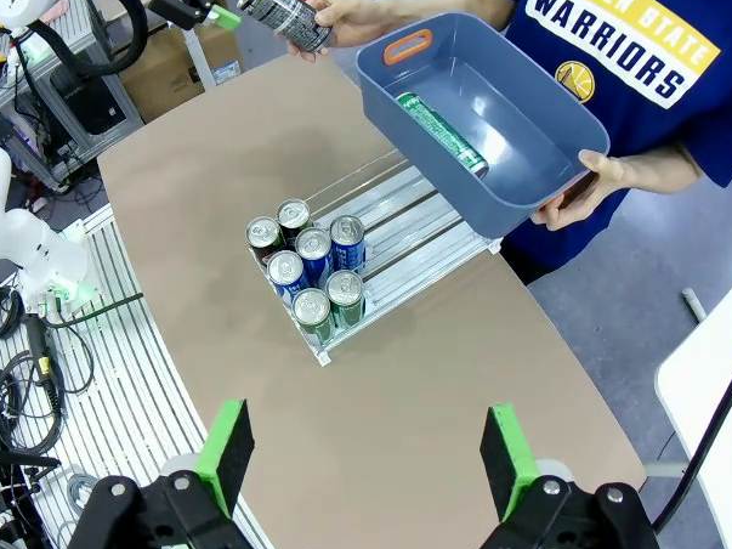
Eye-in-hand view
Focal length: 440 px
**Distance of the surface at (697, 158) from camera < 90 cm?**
yes

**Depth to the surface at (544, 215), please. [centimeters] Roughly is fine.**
approx. 47 cm

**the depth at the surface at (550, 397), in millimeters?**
approx. 672 mm

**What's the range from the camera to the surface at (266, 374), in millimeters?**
approx. 691 mm

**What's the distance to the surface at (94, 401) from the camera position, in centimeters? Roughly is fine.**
approx. 79 cm

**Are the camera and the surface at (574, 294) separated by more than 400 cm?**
no

